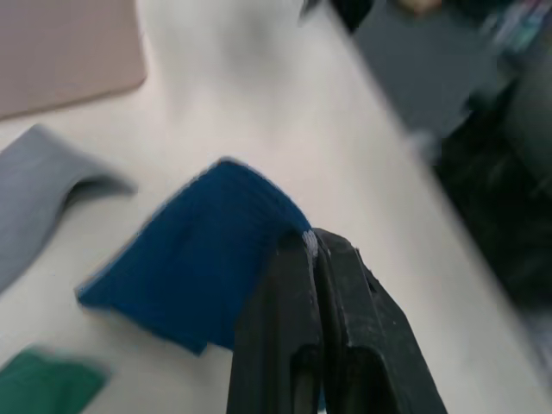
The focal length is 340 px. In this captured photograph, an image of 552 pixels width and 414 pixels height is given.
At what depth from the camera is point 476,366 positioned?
0.205m

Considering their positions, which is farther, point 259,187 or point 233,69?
point 233,69

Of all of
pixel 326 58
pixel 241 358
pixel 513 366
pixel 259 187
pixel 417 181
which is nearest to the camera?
pixel 241 358

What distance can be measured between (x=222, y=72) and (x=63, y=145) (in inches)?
5.79

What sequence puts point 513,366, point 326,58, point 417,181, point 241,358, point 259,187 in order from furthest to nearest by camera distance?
point 326,58 > point 417,181 > point 513,366 > point 259,187 > point 241,358

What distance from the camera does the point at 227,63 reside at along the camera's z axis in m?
0.319

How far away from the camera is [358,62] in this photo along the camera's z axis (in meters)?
0.330

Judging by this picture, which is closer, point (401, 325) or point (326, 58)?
point (401, 325)

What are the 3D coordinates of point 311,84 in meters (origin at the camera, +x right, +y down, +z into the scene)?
(0.034, -0.113, 0.312)

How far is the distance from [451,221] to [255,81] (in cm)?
20.2

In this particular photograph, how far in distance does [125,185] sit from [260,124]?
11.6cm

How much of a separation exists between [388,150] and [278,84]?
11.5cm

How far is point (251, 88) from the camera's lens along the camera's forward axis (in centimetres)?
30.4

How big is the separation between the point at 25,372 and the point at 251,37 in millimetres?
321

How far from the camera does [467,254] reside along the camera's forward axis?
0.788 ft

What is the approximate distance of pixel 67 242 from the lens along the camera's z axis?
22.5 centimetres

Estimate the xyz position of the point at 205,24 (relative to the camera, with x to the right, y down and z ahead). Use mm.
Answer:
(-71, -186, 344)

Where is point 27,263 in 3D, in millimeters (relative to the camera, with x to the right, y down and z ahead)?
(-157, 35, 213)

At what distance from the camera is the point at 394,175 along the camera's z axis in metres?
0.269

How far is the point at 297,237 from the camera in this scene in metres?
0.082

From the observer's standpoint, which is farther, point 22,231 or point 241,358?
point 22,231

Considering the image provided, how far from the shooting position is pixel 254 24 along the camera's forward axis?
34.8cm

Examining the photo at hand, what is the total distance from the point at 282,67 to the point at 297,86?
28mm
